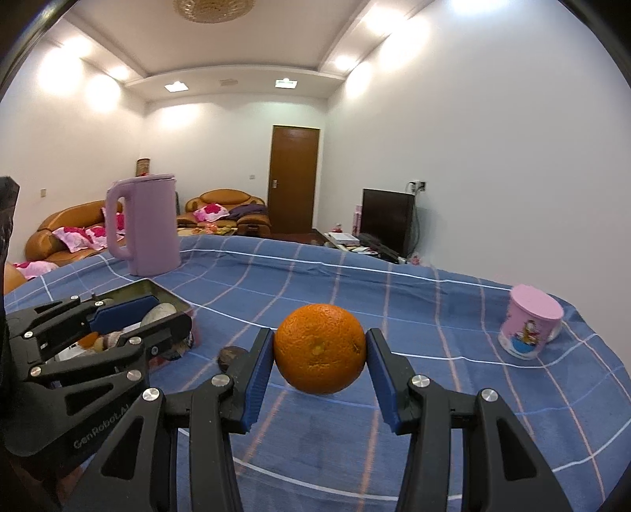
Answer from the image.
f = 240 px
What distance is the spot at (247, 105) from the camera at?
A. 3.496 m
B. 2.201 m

A.

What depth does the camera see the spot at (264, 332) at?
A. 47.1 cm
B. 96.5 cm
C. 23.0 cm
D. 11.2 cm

D.

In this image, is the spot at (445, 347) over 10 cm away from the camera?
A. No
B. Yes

B.

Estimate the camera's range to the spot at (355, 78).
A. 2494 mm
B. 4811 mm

A.

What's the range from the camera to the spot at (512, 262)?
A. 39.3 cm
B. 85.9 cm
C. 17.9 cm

B.

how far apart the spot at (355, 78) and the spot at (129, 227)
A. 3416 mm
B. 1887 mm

A.

